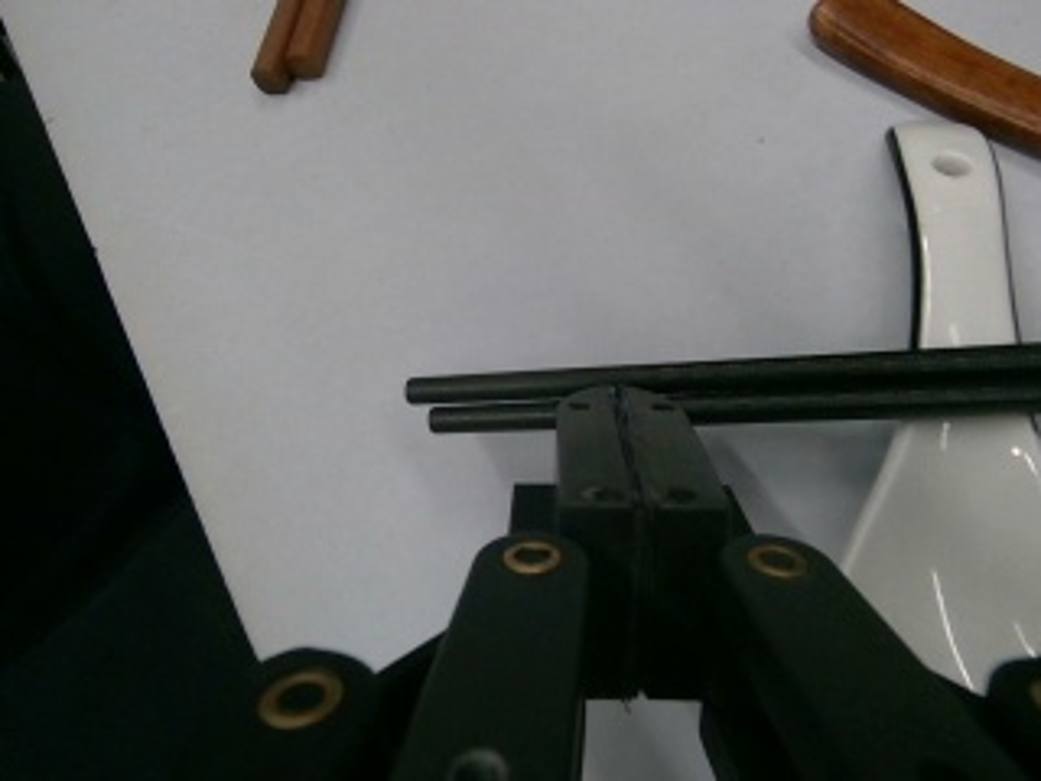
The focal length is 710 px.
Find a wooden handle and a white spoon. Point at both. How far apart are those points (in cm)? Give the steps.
Wooden handle: pixel (1029, 112), depth ≈ 13.0 cm
White spoon: pixel (967, 561), depth ≈ 8.4 cm
Difference in the image plane ≈ 8.2 cm
Depth difference = 13.0 − 8.4 = 4.6 cm
Total distance = √(difference in the image plane² + depth difference²) = √(8.2² + 4.6²) = 9.4 cm
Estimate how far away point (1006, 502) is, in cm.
10.0
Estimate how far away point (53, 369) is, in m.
0.270
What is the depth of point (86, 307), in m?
0.278
